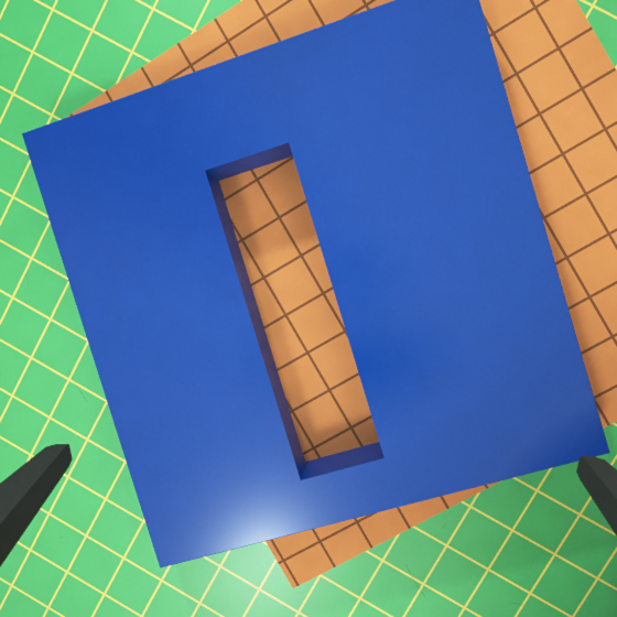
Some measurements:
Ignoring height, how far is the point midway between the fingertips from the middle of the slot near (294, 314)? 3.0 centimeters
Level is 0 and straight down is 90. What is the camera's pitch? 84°
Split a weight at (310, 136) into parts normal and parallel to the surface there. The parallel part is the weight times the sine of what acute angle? 0°
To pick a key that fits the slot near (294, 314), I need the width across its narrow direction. 4.0 centimeters
